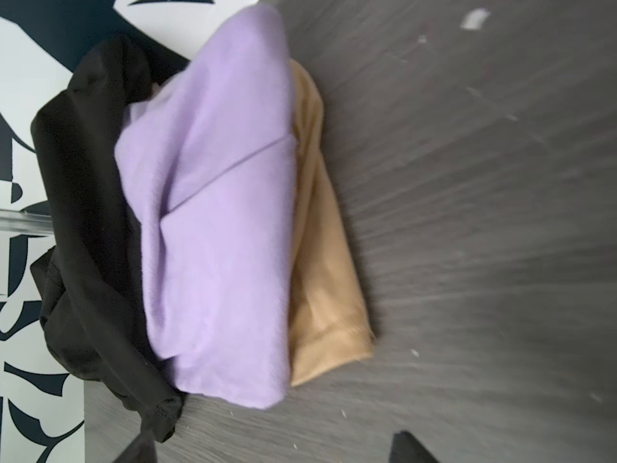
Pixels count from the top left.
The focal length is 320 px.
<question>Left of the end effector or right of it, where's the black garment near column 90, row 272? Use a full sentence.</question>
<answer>To reach the black garment near column 90, row 272, the hand has to go left.</answer>
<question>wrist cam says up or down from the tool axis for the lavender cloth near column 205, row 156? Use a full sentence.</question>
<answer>Seen from the hand camera, aiming at the lavender cloth calls for a shift up.</answer>
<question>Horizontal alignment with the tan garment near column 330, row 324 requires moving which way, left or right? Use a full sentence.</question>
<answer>The tan garment near column 330, row 324 lies to the gripper's right.</answer>
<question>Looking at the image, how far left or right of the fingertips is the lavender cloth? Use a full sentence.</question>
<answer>The lateral shift required before the jaws line up with the lavender cloth is 0.034 m to the left.</answer>
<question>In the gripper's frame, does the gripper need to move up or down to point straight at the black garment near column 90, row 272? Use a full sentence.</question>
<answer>To aim directly at the black garment near column 90, row 272, the end effector must shift, in its own frame, down.</answer>
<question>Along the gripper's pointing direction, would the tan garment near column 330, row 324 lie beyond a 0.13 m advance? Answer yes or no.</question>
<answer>no</answer>
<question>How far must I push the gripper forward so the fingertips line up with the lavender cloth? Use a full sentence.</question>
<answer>The fingertips would draw level with the lavender cloth after a forward move of 0.108 m.</answer>
